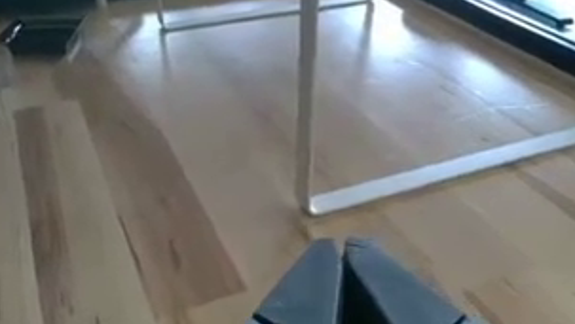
| closest to lens, pixel (433, 76) or pixel (135, 29) | pixel (433, 76) |
| lens-to-pixel (334, 124) distance (centimeters) | 41.4 |
| viewer distance to pixel (196, 133) (centimeters) | 40.2 |
| camera-nearest of pixel (31, 131) and pixel (519, 57) | pixel (31, 131) |
| pixel (329, 171) z-depth (centimeters) | 36.6 |
| distance between pixel (31, 131) and pixel (329, 171) (centimeters) | 19.8 |
